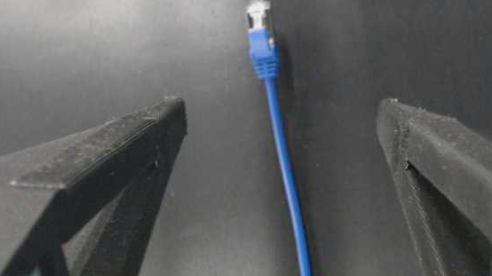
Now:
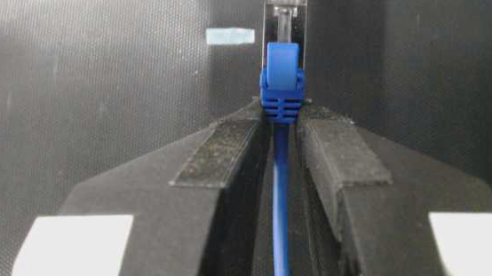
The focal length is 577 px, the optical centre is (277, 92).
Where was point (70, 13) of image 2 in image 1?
out of view
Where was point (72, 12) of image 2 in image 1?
out of view
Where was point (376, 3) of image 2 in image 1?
out of view
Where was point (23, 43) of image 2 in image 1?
out of view
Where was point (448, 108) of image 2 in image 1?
out of view
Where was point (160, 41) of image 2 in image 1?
out of view
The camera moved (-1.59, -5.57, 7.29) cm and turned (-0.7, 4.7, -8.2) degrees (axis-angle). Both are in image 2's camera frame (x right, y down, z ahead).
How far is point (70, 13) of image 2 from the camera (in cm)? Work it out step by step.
In image 1: out of view, so can't triangulate
Depth by eye: about 22.8 cm
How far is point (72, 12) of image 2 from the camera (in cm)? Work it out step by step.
In image 1: out of view, so can't triangulate
Depth by eye: about 22.8 cm
